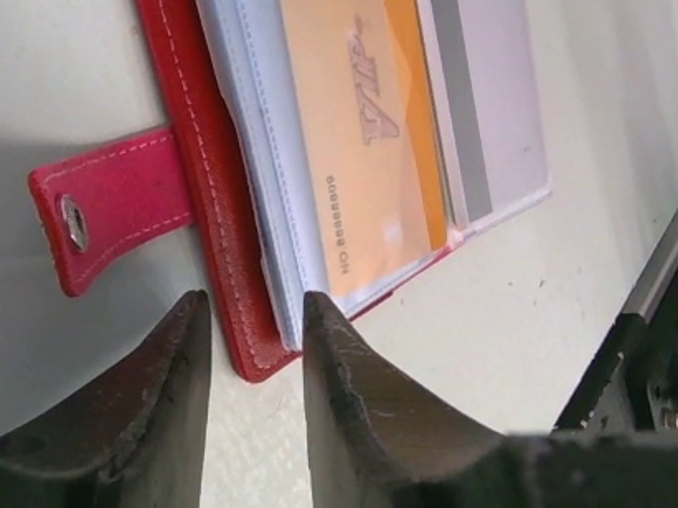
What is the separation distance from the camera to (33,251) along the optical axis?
12.7cm

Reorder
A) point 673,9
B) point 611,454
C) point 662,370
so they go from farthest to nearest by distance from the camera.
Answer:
point 673,9
point 662,370
point 611,454

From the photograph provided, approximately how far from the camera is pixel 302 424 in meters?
0.184

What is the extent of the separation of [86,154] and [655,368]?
0.302 metres

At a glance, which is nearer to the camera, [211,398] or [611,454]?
[611,454]

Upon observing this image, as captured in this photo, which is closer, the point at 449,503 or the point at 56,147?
the point at 449,503

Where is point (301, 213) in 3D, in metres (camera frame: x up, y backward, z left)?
(0.010, -0.167, 0.009)

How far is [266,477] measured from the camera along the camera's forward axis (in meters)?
0.175

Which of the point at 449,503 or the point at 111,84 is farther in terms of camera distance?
the point at 111,84

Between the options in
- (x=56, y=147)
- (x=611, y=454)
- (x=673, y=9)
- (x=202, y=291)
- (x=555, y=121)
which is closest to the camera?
(x=611, y=454)

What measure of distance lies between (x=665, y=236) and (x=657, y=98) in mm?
75

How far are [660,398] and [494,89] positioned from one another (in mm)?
201

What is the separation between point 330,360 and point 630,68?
31.1cm

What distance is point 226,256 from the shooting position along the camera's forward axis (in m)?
0.157

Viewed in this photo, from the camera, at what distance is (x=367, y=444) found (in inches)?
2.88

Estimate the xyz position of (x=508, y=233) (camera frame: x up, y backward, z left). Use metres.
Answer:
(0.008, -0.266, -0.061)

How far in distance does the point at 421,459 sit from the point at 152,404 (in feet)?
0.113

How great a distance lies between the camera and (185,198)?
0.150m

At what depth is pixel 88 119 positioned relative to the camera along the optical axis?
135 millimetres

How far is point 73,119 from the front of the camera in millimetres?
133

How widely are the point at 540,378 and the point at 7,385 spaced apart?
0.215 meters

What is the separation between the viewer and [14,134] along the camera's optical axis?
123mm

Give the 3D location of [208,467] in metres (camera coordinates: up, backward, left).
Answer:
(-0.049, -0.161, 0.030)
